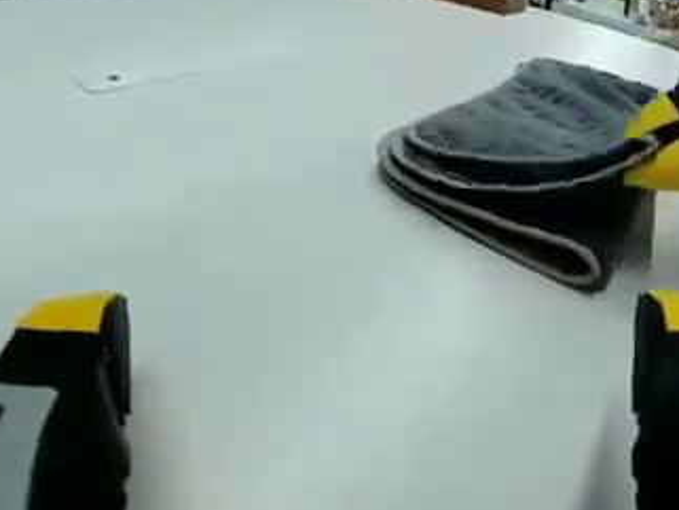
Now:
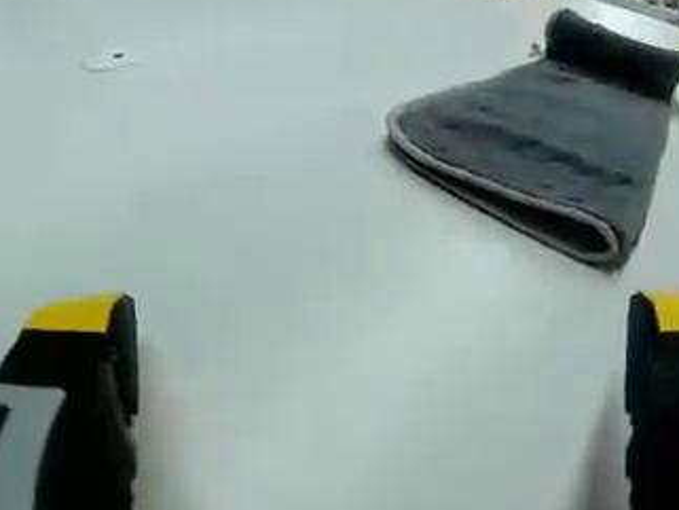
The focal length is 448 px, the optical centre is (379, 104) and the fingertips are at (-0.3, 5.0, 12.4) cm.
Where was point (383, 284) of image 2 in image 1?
[374, 304]
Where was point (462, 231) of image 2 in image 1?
[450, 255]
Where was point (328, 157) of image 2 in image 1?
[322, 181]
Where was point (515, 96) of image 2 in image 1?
[503, 121]
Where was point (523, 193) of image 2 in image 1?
[508, 218]
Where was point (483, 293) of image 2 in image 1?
[473, 315]
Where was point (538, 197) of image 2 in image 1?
[522, 223]
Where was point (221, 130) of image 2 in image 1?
[216, 152]
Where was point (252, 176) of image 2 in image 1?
[247, 199]
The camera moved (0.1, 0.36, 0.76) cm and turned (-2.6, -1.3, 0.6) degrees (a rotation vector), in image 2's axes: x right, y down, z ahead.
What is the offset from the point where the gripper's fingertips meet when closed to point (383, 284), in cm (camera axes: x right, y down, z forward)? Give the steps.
In image 1: (374, 304)
Lens distortion: too large to triangulate
Depth ~ 16.2 cm
Right of the camera ~ 0.2 cm
Down from the camera ~ 6.9 cm
Offset = (right, down, depth) - fingertips = (0.2, 6.9, 16.2) - (-0.3, 5.0, 12.4) = (0.5, 1.9, 3.8) cm
Between the fingers? no
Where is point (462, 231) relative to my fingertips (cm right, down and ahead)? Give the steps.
In image 1: (450, 255)
Lens distortion: small
Without the rotation = (450, 255) rotated by (2.6, 1.3, -0.6) degrees = (461, 232)
Disparity in x = 461 - 462 = -1 px, too small to triangulate
Depth ~ 20.0 cm
Right of the camera ~ 3.9 cm
Down from the camera ~ 5.9 cm
Offset = (right, down, depth) - fingertips = (3.9, 5.9, 20.0) - (-0.3, 5.0, 12.4) = (4.2, 0.9, 7.6) cm
Between the fingers? no
